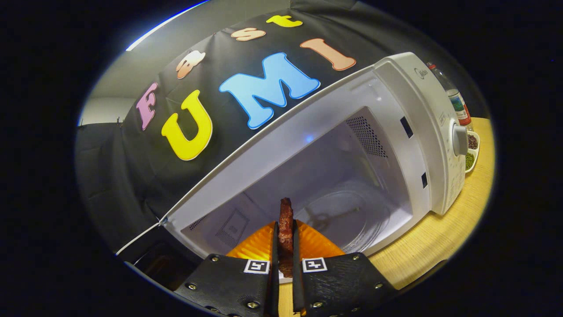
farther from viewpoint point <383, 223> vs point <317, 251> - point <383, 223>
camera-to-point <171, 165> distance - 21.3 in
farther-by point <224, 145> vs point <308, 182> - 6.4 in
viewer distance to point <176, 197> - 21.7 in
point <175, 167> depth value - 21.3 in
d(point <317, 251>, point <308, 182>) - 11.1 in
